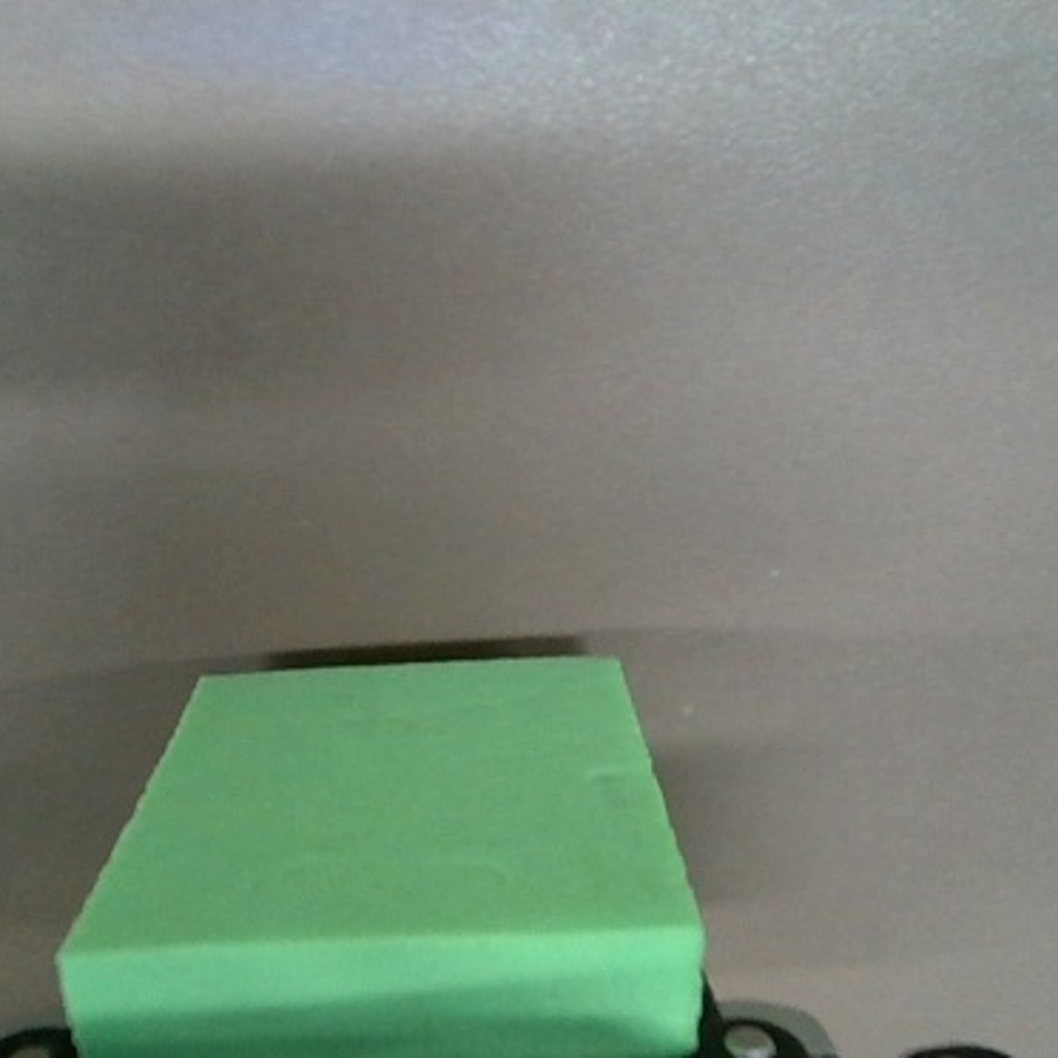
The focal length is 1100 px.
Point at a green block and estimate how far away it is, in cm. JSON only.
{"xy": [385, 951], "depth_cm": 10.1}
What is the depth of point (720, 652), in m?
0.166
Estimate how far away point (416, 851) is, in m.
0.114
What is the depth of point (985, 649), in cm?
16.8
